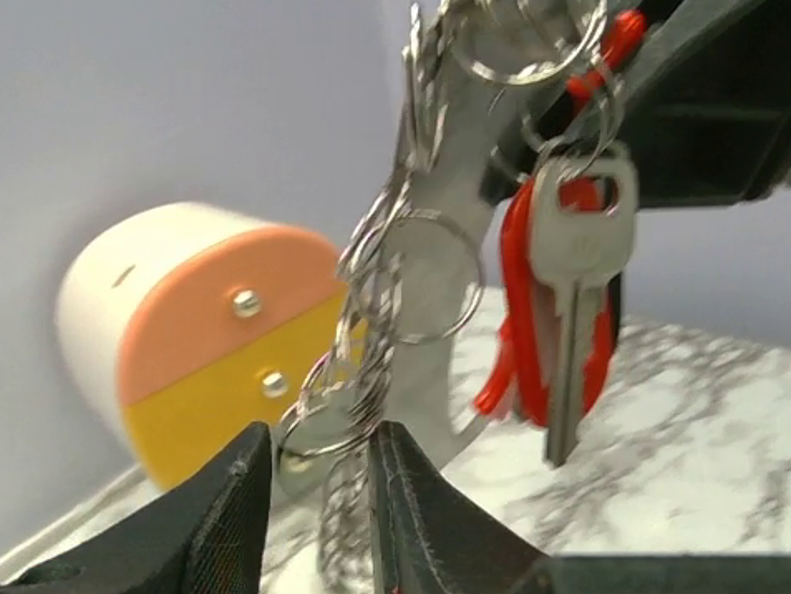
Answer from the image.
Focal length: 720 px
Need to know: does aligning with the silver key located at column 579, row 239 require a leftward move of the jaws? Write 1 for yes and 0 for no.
0

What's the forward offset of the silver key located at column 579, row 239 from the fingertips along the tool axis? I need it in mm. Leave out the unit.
7

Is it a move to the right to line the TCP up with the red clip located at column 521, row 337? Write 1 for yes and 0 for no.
1

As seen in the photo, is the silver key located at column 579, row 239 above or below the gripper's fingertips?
above

